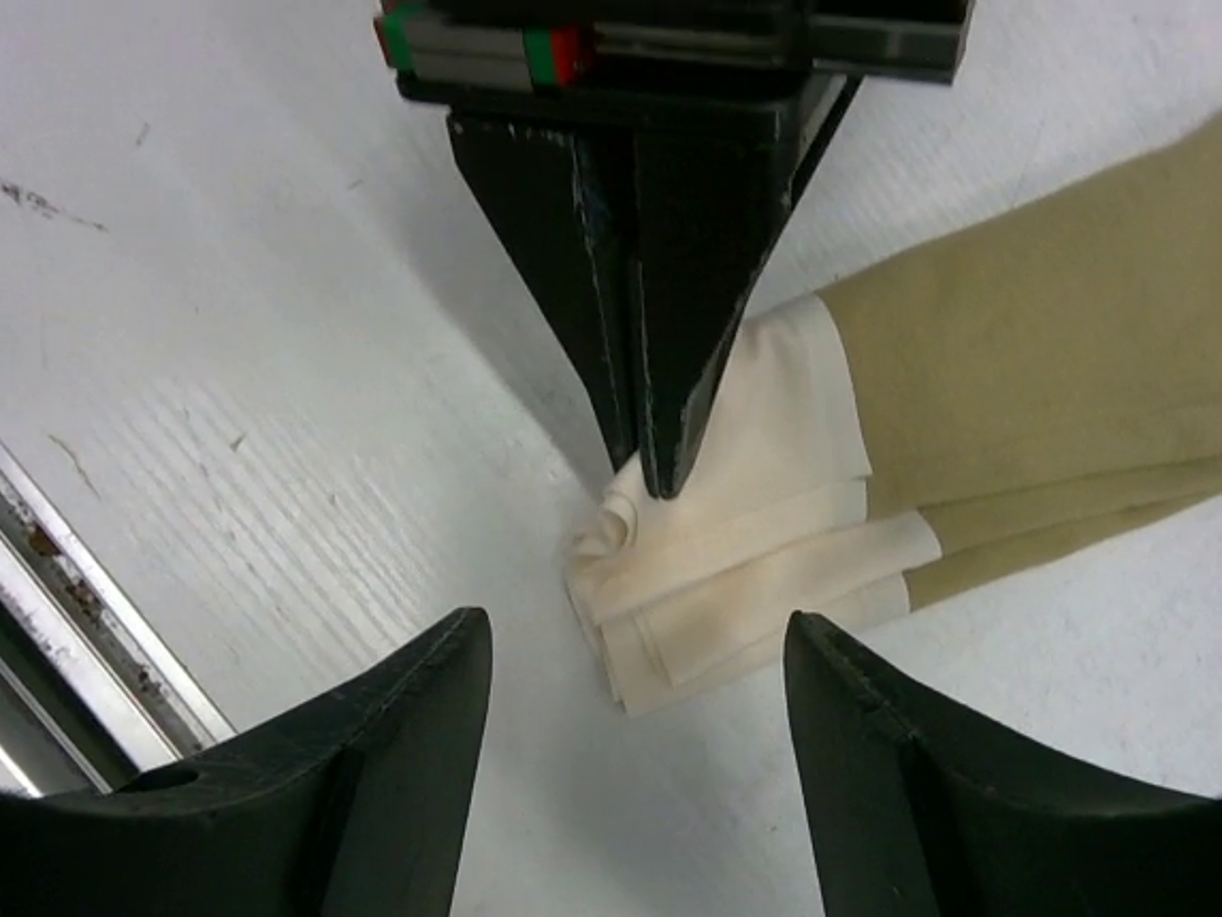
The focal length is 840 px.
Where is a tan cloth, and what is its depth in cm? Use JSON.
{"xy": [1095, 361], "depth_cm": 21.7}
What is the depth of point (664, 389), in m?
0.147
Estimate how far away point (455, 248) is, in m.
0.199
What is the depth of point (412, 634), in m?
0.201
